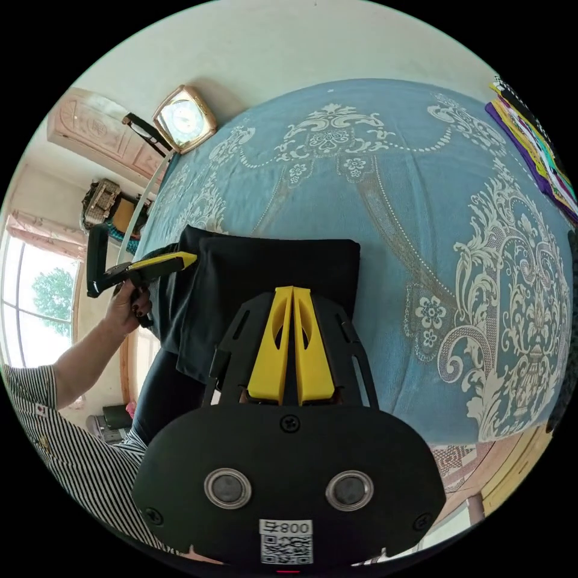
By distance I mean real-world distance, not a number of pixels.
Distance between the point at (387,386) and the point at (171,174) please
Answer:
The vector from the point at (387,386) to the point at (171,174) has a length of 125.0 centimeters.
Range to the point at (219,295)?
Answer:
The estimated depth of the point at (219,295) from the camera is 26.7 centimeters.
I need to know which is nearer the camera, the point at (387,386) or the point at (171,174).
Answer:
Of the point at (171,174) and the point at (387,386), the one nearer the lens is the point at (387,386).
